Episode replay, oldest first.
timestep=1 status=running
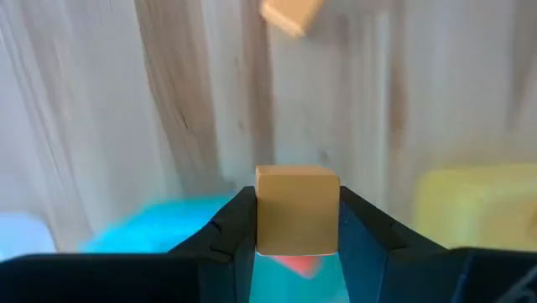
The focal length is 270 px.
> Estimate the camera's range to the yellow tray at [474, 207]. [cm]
16.4 cm
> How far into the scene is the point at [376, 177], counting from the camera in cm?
22.5 cm
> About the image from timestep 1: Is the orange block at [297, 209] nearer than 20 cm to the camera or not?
Yes
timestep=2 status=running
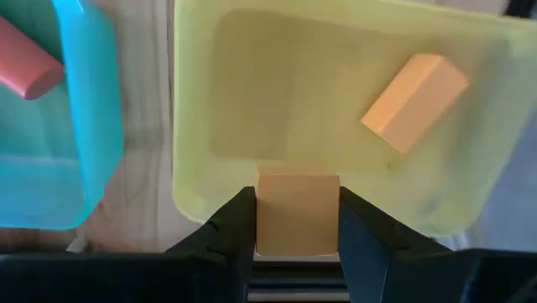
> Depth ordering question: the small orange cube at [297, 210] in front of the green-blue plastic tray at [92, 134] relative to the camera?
Yes
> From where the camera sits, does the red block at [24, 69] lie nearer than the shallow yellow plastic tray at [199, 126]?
Yes
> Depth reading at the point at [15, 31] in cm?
15.3 cm
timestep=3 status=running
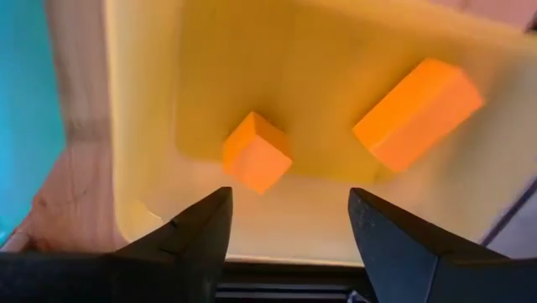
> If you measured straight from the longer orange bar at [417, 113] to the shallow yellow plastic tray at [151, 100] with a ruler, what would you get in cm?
15.3 cm
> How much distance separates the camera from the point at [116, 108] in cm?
16.1 cm
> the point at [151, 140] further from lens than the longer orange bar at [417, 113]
Yes
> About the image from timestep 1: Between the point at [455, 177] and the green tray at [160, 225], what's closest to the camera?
The green tray at [160, 225]
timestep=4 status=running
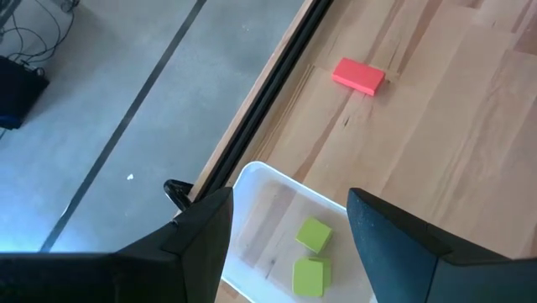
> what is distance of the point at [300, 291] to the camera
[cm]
25.9 cm
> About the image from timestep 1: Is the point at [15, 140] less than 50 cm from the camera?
Yes
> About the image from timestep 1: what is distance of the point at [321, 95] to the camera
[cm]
20.5 cm
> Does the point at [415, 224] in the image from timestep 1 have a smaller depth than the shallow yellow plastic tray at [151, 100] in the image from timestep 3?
No
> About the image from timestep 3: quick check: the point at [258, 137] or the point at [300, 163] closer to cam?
The point at [258, 137]
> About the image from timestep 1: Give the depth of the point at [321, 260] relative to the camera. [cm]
23.9 cm
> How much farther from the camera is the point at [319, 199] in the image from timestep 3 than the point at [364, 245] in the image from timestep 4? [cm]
12.3 cm
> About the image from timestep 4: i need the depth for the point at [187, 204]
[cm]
36.1 cm
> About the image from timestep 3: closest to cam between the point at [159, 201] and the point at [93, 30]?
The point at [93, 30]
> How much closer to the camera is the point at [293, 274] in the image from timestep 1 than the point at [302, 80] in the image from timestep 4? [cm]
15.3 cm
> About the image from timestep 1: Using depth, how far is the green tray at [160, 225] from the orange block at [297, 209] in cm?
10.8 cm
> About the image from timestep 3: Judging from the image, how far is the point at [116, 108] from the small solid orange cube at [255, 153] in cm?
8.7 cm
